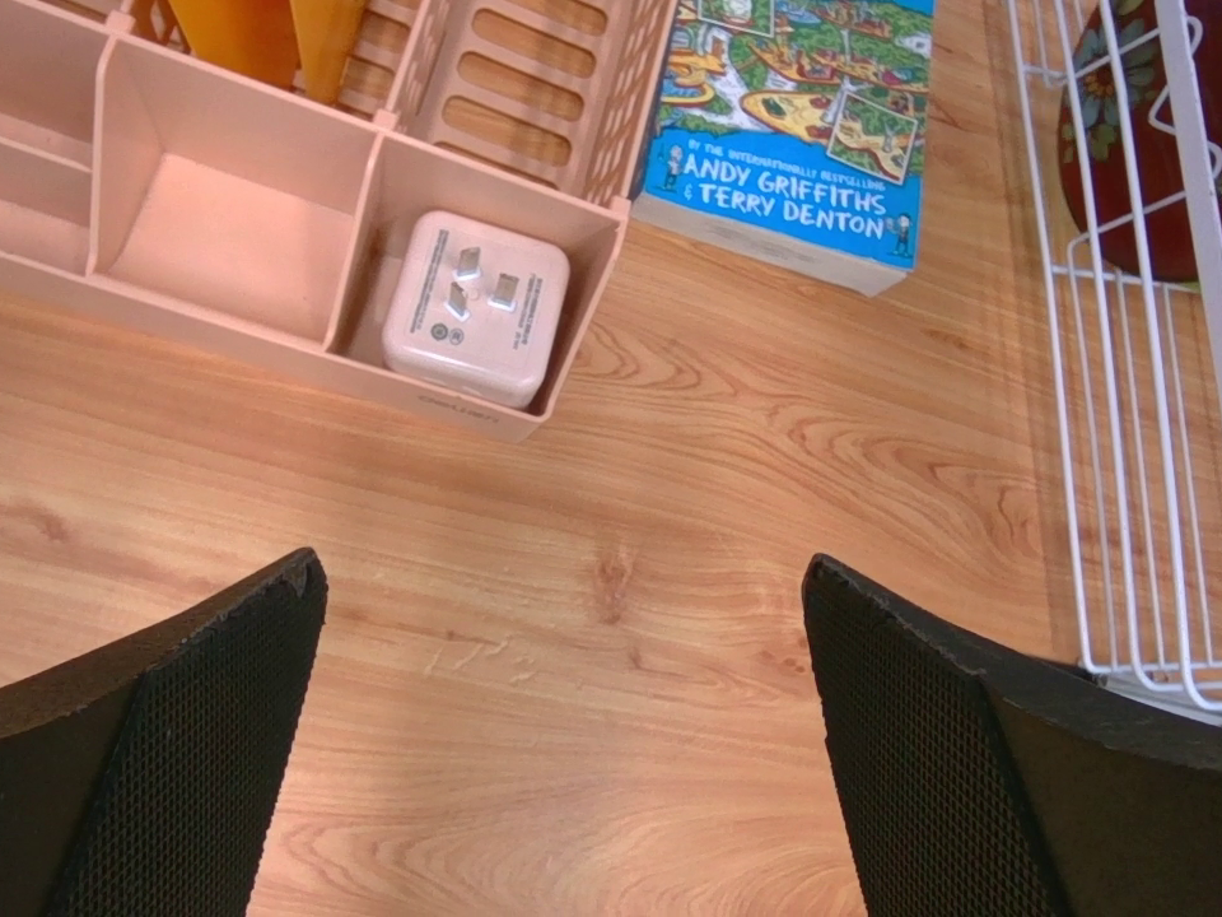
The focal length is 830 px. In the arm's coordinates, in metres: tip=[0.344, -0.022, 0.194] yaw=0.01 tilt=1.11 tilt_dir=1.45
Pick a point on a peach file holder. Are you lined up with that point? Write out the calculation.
Peach file holder: pixel (217, 210)
Spot straight below the gripper: (443, 614)
Offset right in the picture ≈ -0.094 m
Offset up in the picture ≈ 0.143 m
Picture right, in the arm's axes = (cos(yaw), sin(yaw)) = (cos(0.01), sin(0.01)) = (1.000, 0.010)
Picture up, in the arm's axes = (-sin(yaw), cos(yaw)) = (-0.010, 1.000)
Move = offset right × picture right + offset up × picture up = -0.094 × (1.000, 0.010) + 0.143 × (-0.010, 1.000) = (-0.095, 0.142) m
Target = tip + move = (0.344, -0.022) + (-0.095, 0.142) = (0.249, 0.120) m
Length of the move = √((-0.095)² + 0.142²) = 0.171 m
Lined up (within 0.02 m)? 0.171 ≥ 0.02, so no
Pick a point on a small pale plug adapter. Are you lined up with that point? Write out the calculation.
Small pale plug adapter: pixel (476, 306)
Spot straight below the gripper: (443, 614)
Offset right in the picture ≈ -0.001 m
Offset up in the picture ≈ 0.101 m
Picture right, in the arm's axes = (cos(yaw), sin(yaw)) = (cos(0.01), sin(0.01)) = (1.000, 0.010)
Picture up, in the arm's axes = (-sin(yaw), cos(yaw)) = (-0.010, 1.000)
Move = offset right × picture right + offset up × picture up = -0.001 × (1.000, 0.010) + 0.101 × (-0.010, 1.000) = (-0.002, 0.101) m
Target = tip + move = (0.344, -0.022) + (-0.002, 0.101) = (0.342, 0.079) m
Length of the move = √((-0.002)² + 0.101²) = 0.101 m
Lined up (within 0.02 m)? 0.101 ≥ 0.02, so no
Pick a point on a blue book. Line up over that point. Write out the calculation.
Blue book: pixel (800, 107)
Spot straight below the gripper: (443, 614)
Offset right in the picture ≈ 0.151 m
Offset up in the picture ≈ 0.233 m
Picture right, in the arm's axes = (cos(yaw), sin(yaw)) = (cos(0.01), sin(0.01)) = (1.000, 0.010)
Picture up, in the arm's axes = (-sin(yaw), cos(yaw)) = (-0.010, 1.000)
Move = offset right × picture right + offset up × picture up = 0.151 × (1.000, 0.010) + 0.233 × (-0.010, 1.000) = (0.149, 0.235) m
Target = tip + move = (0.344, -0.022) + (0.149, 0.235) = (0.493, 0.213) m
Length of the move = √(0.149² + 0.235²) = 0.278 m
Lined up to begin with (within 0.02 m)? 0.278 ≥ 0.02, so no
